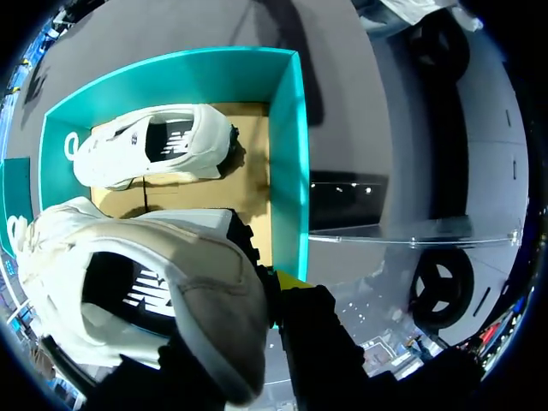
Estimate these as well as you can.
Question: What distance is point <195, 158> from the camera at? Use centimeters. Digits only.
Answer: 16.5

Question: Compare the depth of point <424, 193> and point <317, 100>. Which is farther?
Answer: point <424, 193>

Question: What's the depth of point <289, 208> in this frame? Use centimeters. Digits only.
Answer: 18.9

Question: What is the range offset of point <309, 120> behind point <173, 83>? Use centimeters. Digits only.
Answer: 12.2

